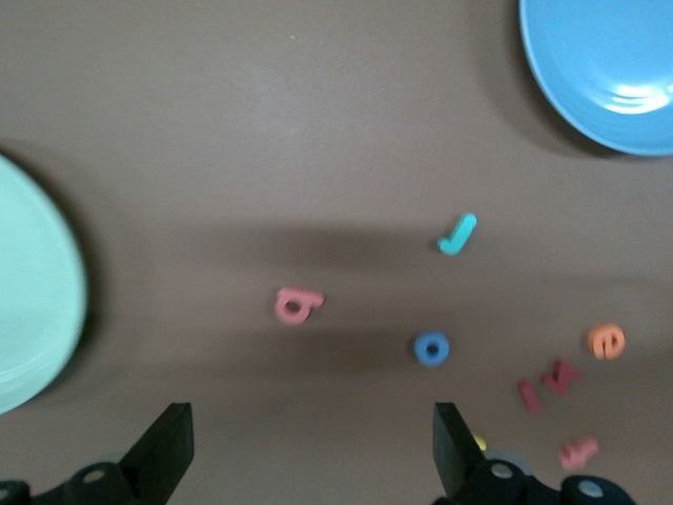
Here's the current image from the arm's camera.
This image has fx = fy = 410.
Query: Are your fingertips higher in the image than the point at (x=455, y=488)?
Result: Yes.
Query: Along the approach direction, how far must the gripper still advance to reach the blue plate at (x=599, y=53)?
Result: It's 5.2 in.
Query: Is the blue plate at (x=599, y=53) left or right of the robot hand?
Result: The answer is right.
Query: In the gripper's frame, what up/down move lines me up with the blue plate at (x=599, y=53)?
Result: Go 7.6 in up.
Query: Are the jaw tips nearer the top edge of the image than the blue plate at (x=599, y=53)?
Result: No.
